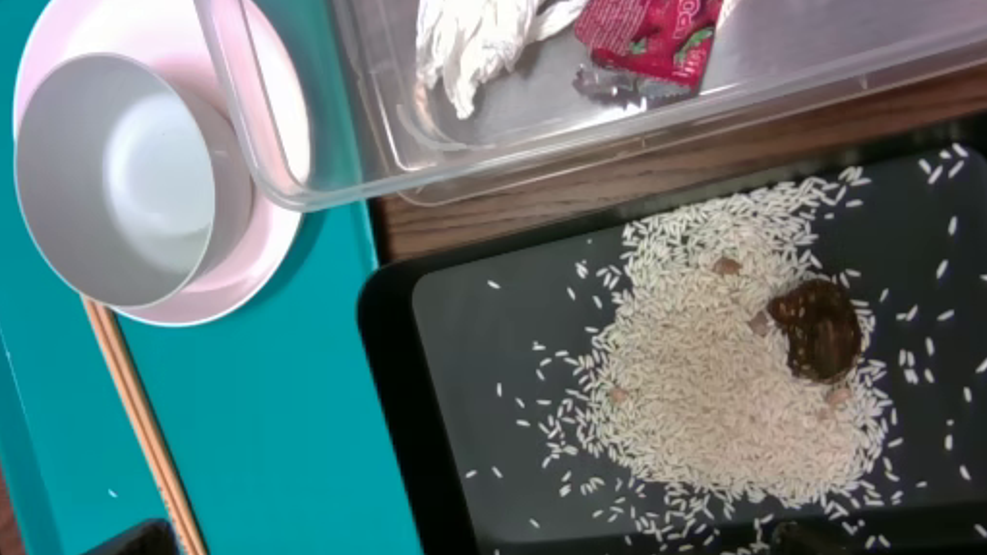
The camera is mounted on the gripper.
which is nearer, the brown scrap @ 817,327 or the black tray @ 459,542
The brown scrap.

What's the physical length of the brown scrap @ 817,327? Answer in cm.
4.1 cm.

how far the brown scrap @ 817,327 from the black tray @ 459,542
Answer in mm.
201 mm.

